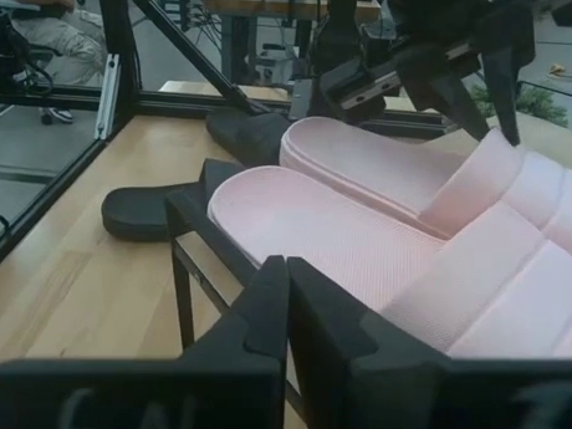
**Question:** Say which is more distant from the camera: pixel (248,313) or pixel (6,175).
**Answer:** pixel (6,175)

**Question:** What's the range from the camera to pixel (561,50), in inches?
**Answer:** 160.5

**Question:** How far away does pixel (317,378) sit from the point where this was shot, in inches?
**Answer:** 3.0

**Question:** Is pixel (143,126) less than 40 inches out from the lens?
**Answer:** Yes

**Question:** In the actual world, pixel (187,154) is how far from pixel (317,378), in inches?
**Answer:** 23.4

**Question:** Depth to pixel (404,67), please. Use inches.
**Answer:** 10.8

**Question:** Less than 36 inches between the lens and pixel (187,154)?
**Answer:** Yes

